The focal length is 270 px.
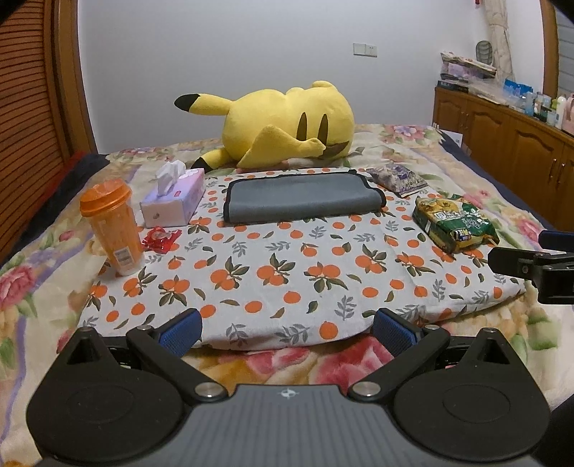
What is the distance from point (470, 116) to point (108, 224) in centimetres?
189.1

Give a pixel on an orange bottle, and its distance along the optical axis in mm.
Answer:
(113, 226), 307 mm

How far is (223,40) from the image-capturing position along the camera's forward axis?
1263 mm

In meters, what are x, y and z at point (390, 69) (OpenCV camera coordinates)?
(0.701, -1.251, 1.459)

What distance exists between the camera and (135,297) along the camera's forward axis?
0.324m

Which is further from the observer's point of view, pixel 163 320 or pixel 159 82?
pixel 159 82

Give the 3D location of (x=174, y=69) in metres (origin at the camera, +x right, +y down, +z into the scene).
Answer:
(-0.749, -1.164, 1.326)

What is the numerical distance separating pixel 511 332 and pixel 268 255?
39.6 cm

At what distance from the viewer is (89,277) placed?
1.227ft

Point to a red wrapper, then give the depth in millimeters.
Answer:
[160,239], 412 millimeters

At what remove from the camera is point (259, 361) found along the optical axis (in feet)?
0.893

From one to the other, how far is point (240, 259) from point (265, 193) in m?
0.188

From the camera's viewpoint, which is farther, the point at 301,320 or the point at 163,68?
the point at 163,68

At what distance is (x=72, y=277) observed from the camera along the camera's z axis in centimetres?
37.1

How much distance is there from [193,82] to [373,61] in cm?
120.7

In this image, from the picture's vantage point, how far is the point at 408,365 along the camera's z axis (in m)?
0.069

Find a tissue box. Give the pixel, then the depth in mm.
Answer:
(174, 197), 436 mm

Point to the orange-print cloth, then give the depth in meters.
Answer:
(273,273), 0.361 meters

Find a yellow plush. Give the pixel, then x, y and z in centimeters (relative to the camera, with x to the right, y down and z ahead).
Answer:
(283, 124), at (-1.5, -33.8, 66.9)

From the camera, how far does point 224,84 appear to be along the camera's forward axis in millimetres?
1457

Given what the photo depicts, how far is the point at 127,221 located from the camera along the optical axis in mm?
326

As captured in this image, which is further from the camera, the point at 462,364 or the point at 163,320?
the point at 163,320
